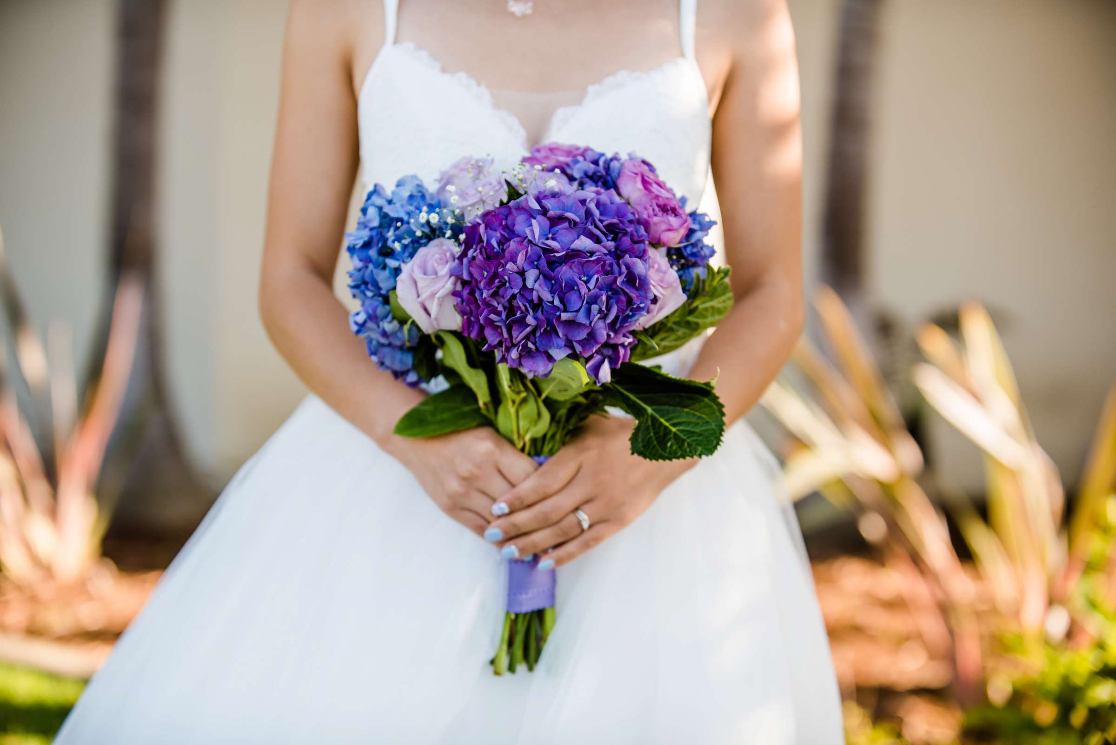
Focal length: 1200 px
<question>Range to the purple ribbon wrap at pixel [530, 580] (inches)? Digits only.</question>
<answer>37.6</answer>
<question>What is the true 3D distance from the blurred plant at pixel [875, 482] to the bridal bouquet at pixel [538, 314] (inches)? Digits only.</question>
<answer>44.3</answer>
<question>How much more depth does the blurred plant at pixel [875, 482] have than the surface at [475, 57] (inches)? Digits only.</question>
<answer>27.6</answer>
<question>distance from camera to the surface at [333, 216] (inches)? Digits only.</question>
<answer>44.7</answer>
